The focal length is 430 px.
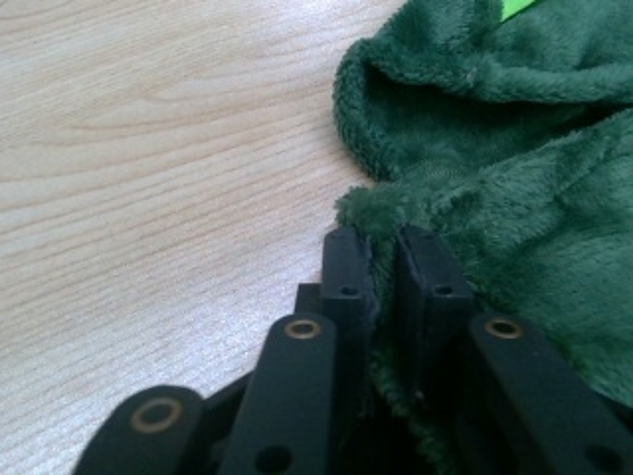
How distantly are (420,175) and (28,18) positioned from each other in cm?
13.0

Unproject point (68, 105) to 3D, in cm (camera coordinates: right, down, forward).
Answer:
(-7.1, -3.8, 12.6)

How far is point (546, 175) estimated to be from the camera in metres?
0.089

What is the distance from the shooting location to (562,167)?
8.9 centimetres

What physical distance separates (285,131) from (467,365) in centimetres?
8.6

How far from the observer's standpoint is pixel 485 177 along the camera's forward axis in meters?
0.090

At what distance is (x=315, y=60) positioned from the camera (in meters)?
0.138

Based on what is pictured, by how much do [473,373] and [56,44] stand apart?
147 millimetres

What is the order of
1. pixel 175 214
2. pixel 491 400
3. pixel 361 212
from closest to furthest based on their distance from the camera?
pixel 491 400 → pixel 361 212 → pixel 175 214

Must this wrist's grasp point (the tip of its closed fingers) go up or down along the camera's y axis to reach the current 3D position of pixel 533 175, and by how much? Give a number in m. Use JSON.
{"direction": "up", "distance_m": 0.021}

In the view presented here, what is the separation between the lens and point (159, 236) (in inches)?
4.46

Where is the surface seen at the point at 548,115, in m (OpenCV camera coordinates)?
(0.058, -0.031, 0.105)

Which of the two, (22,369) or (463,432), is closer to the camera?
(463,432)

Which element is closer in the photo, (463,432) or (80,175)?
(463,432)

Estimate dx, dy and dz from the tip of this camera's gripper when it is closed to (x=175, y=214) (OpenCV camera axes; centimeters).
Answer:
(-5.2, -1.4, 0.3)

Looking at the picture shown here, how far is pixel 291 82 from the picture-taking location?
134mm

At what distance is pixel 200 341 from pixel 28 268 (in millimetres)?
47

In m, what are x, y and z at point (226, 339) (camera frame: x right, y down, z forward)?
(-0.022, 0.025, 0.105)

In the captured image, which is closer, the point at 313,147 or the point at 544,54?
the point at 544,54

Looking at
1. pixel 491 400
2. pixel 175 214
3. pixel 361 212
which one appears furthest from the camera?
pixel 175 214

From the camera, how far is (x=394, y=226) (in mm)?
88

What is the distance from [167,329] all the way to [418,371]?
0.062 metres

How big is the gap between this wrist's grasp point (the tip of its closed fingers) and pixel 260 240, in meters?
0.030

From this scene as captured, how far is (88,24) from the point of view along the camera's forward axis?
0.448 feet

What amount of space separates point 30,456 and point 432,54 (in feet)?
0.415

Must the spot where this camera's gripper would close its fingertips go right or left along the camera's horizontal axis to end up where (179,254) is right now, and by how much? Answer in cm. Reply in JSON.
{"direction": "left", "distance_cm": 5.0}

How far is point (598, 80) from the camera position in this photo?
98 millimetres
